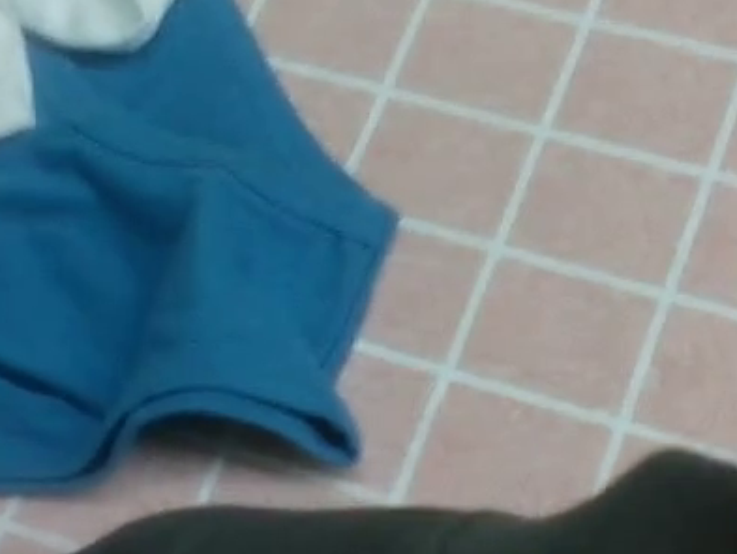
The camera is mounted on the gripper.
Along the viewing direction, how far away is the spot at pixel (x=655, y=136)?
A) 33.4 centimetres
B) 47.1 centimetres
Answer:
B) 47.1 centimetres
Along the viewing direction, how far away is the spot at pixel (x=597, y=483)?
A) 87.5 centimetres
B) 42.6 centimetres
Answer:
B) 42.6 centimetres
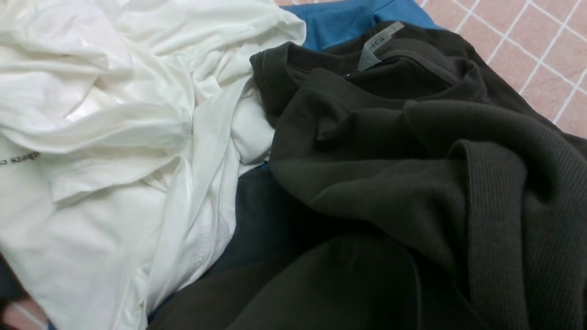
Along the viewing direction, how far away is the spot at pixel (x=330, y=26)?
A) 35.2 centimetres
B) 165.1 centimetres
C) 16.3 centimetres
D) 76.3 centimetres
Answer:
A) 35.2 centimetres
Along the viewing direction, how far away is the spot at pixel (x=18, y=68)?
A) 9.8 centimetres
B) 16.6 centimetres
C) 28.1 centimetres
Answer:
C) 28.1 centimetres
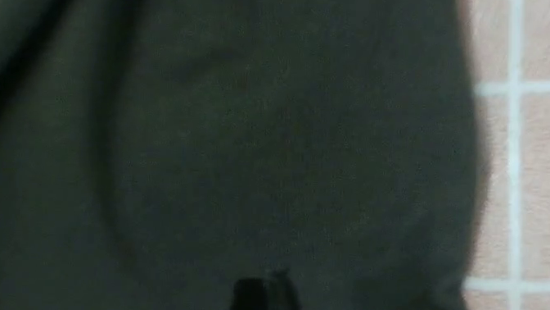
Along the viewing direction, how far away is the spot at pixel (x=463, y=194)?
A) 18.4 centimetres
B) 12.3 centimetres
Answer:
A) 18.4 centimetres
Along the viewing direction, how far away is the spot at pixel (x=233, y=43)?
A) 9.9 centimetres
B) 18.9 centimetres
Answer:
B) 18.9 centimetres
